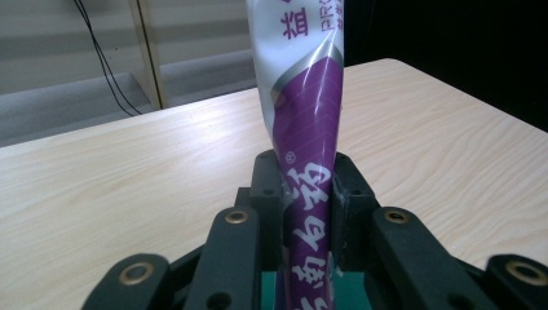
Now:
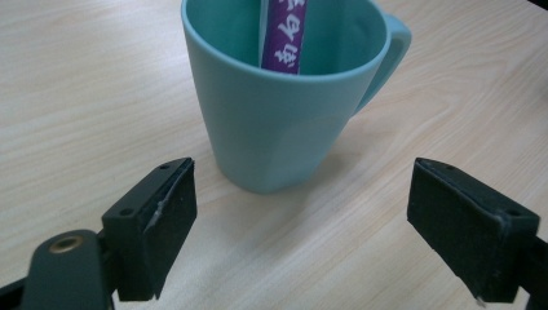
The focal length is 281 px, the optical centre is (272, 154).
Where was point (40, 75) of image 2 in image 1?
[37, 278]
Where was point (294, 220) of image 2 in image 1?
out of view
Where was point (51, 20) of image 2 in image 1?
[67, 198]
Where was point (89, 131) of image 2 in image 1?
out of view
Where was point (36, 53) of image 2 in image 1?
[42, 245]
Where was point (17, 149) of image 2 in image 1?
out of view
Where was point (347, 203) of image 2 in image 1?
out of view
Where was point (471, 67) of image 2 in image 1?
[513, 244]
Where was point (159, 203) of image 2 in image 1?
on the gripper
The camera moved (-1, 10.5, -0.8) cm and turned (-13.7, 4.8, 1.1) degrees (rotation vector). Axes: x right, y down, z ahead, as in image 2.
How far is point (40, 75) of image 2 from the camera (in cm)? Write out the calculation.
Same point in image 1: (37, 278)
Lens distortion: small
With the camera's turn undone = (37, 278) rotated by (13.7, -4.8, -1.1) degrees = (16, 215)
Disparity in y = 215 − 75 = 140 px
Pixels from centre = 215 − 154 = 61 px
Depth = (focal length × move down − pixels from centre × move ahead) / disparity = (281 × 10.5 − 61 × (-0.8)) / 140 = (2950.5 − (-48.8)) / 140 = 2999.3 / 140 = 21.4 cm
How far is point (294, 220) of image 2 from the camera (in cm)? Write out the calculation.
Same point in image 1: out of view, so can't triangulate
Depth by eye ≈ 17.1 cm
